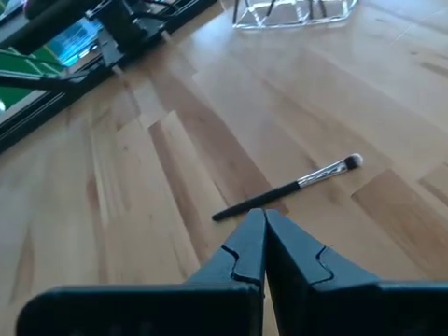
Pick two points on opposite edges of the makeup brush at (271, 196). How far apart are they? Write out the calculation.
Real size ≈ 13.7 cm
Edges: (216, 221), (361, 158)
Size in pixels = √((361 − 216)² + (221 − 158)²) = 158 px
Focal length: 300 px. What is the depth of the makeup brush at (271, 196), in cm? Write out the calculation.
Depth = focal length × real size ÷ size in pixels = 300 × 13.7 ÷ 158 = 26.0 cm
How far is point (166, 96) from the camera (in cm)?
43.4
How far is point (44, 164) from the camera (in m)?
0.464
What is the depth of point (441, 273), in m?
0.188
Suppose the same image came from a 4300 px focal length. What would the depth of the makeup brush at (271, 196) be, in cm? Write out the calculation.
Depth = focal length × real size ÷ size in pixels = 4300 × 13.7 ÷ 158 = 372.8 cm
